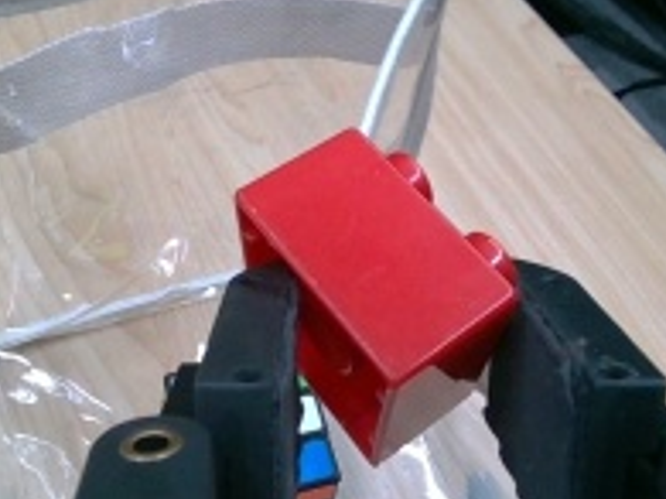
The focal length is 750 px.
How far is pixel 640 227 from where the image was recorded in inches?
17.00

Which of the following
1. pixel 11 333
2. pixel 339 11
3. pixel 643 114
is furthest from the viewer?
pixel 643 114

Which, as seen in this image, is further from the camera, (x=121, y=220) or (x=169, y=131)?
(x=169, y=131)

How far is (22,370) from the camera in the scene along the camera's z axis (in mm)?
331

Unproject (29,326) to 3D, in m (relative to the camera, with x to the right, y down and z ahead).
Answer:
(-0.140, 0.036, 0.340)

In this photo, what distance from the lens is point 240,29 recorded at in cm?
25.4

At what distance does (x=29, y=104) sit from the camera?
0.701 feet

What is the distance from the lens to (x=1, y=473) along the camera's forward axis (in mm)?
302

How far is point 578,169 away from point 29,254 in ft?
1.042

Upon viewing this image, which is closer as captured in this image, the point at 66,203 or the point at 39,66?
the point at 39,66

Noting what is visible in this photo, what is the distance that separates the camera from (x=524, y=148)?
46.0 centimetres

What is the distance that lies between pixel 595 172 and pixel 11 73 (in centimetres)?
35.3

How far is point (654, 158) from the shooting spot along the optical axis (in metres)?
0.469

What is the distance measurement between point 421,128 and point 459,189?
0.139 m

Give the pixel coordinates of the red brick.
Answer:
(377, 285)

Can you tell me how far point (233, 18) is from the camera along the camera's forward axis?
0.823ft

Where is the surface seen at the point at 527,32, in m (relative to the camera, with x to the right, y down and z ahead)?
(0.139, -0.155, 0.535)

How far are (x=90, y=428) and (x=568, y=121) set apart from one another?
1.128ft
